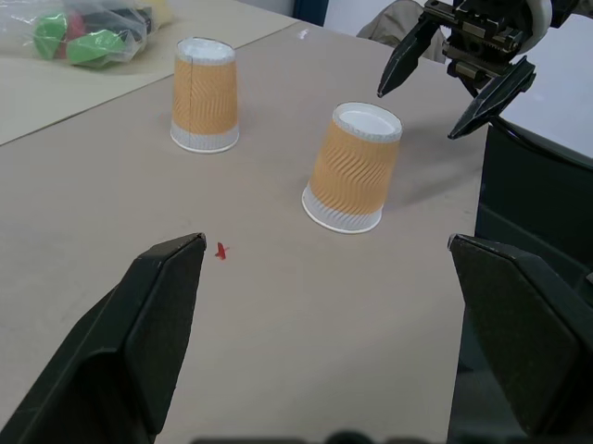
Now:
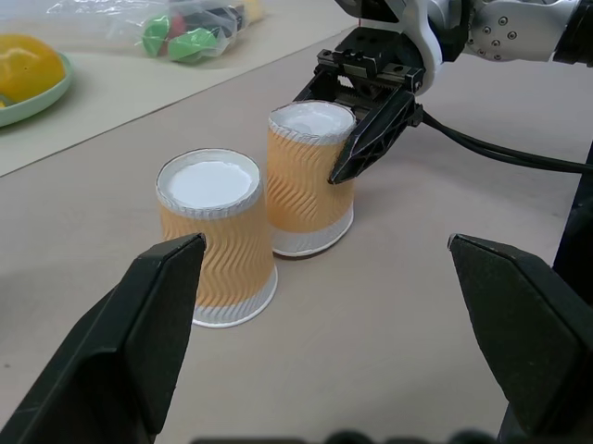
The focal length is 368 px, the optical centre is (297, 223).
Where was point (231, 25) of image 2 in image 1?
[140, 28]
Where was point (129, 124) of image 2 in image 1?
[26, 137]
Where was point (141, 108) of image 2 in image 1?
[40, 119]
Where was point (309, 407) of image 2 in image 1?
[271, 431]
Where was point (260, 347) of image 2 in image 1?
[211, 375]
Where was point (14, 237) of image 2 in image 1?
out of view
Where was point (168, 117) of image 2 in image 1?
[75, 129]
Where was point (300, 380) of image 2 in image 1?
[258, 404]
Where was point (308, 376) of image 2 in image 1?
[265, 398]
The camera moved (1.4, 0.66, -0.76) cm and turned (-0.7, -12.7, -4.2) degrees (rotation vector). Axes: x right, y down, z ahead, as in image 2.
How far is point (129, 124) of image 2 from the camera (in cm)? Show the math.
Match in image 1: (26, 137)
Lens distortion: too large to triangulate
Estimated depth: about 38.6 cm
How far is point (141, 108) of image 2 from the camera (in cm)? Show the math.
Match in image 1: (40, 119)
Lens distortion: too large to triangulate
Estimated depth: about 40.7 cm
